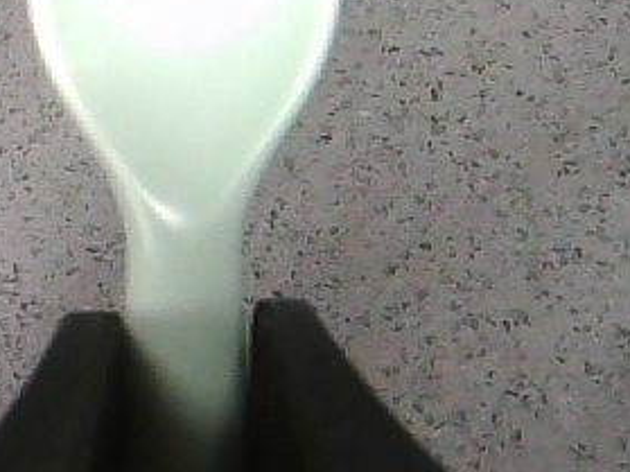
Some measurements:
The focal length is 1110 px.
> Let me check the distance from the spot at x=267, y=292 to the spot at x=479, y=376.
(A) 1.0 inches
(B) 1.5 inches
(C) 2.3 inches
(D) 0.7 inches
(C) 2.3 inches
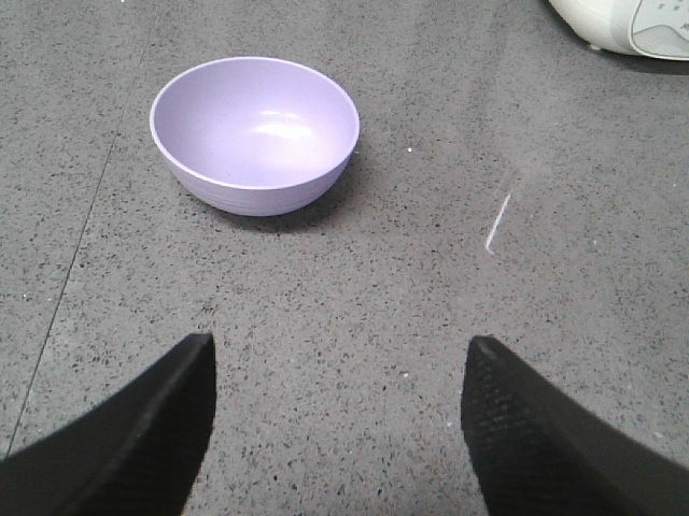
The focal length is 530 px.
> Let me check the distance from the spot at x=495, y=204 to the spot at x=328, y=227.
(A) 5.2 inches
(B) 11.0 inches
(A) 5.2 inches
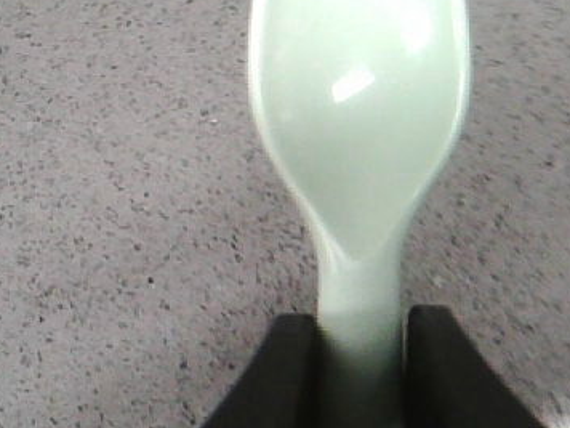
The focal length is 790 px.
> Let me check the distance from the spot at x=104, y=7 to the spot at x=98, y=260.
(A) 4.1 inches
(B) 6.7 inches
(A) 4.1 inches
